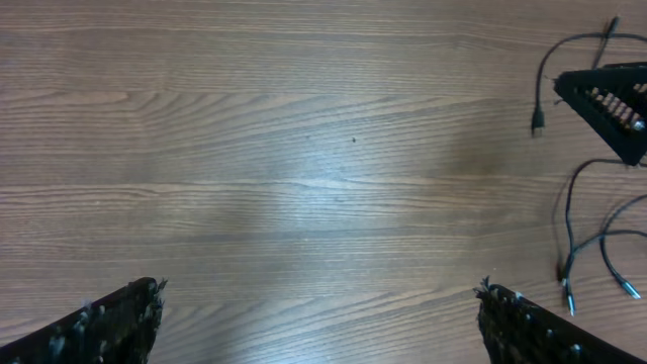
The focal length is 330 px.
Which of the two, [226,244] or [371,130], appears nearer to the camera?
[226,244]

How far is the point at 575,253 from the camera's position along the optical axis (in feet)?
1.67

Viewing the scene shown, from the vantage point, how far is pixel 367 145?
0.47 meters

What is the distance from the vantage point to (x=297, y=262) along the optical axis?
449mm

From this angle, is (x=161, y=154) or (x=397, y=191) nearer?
(x=161, y=154)

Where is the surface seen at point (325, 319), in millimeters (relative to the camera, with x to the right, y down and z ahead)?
(1, 187, 449)

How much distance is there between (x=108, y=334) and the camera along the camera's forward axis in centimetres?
7.3

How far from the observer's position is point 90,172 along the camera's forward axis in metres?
0.42

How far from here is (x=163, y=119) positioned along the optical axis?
0.44m

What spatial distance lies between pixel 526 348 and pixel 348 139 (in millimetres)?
409

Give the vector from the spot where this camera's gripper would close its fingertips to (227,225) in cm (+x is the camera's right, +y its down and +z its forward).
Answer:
(-12.8, 2.4, 34.4)

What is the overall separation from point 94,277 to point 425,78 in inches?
20.86

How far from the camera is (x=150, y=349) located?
0.09 m

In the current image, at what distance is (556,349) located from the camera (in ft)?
0.21

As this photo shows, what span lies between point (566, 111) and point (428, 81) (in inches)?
9.49

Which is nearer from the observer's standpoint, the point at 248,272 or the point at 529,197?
the point at 248,272

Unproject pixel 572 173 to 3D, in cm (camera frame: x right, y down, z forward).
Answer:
(39.7, -1.5, 52.0)

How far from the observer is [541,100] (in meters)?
0.52

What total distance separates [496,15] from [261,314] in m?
0.58

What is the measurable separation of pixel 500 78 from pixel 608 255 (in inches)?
12.98

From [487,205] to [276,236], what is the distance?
31.8 cm

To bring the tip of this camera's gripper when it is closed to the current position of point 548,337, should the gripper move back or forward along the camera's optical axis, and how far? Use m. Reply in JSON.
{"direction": "back", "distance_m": 0.028}

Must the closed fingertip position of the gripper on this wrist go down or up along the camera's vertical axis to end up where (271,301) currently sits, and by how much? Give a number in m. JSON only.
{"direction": "down", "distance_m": 0.126}

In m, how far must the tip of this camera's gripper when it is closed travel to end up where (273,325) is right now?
0.38

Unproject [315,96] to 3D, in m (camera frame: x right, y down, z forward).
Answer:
(-0.012, -0.123, 0.470)
